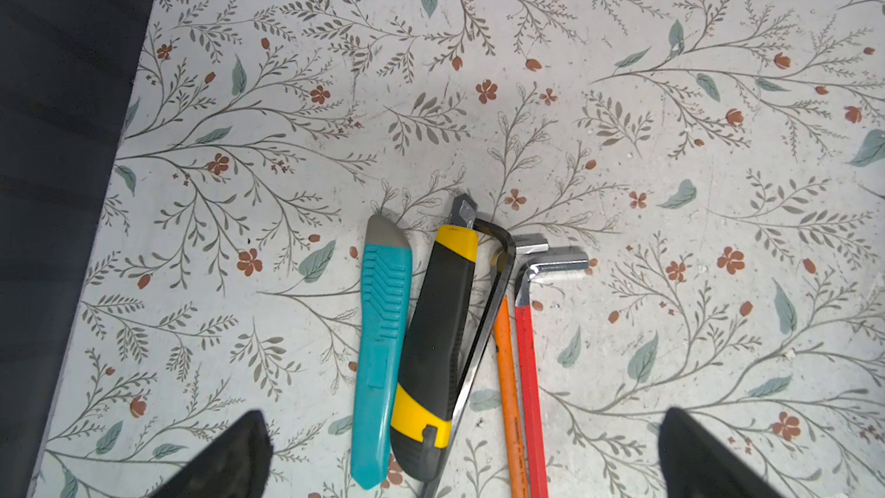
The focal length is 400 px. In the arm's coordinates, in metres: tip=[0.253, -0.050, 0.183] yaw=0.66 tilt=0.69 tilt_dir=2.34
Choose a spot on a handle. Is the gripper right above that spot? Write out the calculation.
Handle: pixel (529, 383)
Spot straight below the gripper: (481, 352)
Offset right in the image: about 0.030 m
Offset up in the image: about -0.018 m
Image right, in the arm's axes = (cos(yaw), sin(yaw)) = (cos(0.66), sin(0.66)) = (0.790, 0.613)
Image up, in the arm's axes = (-sin(yaw), cos(yaw)) = (-0.613, 0.790)
Move = offset right * image right + offset up * image up = 0.030 * (0.790, 0.613) + (-0.018) * (-0.613, 0.790) = (0.035, 0.004) m
New position = tip + move = (0.253, -0.050) + (0.035, 0.004) = (0.288, -0.046) m
Distance to move = sqrt(0.035^2 + 0.004^2) = 0.035 m
Lined up (within 0.02 m)? 0.035 >= 0.02, so no
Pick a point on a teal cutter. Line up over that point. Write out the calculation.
Teal cutter: pixel (388, 262)
Spot straight below the gripper: (481, 352)
Offset right in the image: about -0.060 m
Offset up in the image: about 0.053 m
Image right, in the arm's axes = (cos(yaw), sin(yaw)) = (cos(0.66), sin(0.66)) = (0.790, 0.613)
Image up, in the arm's axes = (-sin(yaw), cos(yaw)) = (-0.613, 0.790)
Move = offset right * image right + offset up * image up = -0.060 * (0.790, 0.613) + 0.053 * (-0.613, 0.790) = (-0.080, 0.005) m
New position = tip + move = (0.253, -0.050) + (-0.080, 0.005) = (0.173, -0.045) m
Distance to move = sqrt((-0.080)^2 + 0.005^2) = 0.080 m
Lined up already (within 0.02 m)? 0.080 >= 0.02, so no
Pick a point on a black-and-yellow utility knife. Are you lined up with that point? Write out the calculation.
Black-and-yellow utility knife: pixel (420, 430)
Spot straight below the gripper: (481, 352)
Offset right in the image: about -0.037 m
Offset up in the image: about -0.041 m
Image right, in the arm's axes = (cos(yaw), sin(yaw)) = (cos(0.66), sin(0.66)) = (0.790, 0.613)
Image up, in the arm's axes = (-sin(yaw), cos(yaw)) = (-0.613, 0.790)
Move = offset right * image right + offset up * image up = -0.037 * (0.790, 0.613) + (-0.041) * (-0.613, 0.790) = (-0.004, -0.055) m
New position = tip + move = (0.253, -0.050) + (-0.004, -0.055) = (0.249, -0.105) m
Distance to move = sqrt((-0.004)^2 + (-0.055)^2) = 0.055 m
Lined up (within 0.02 m)? 0.055 >= 0.02, so no
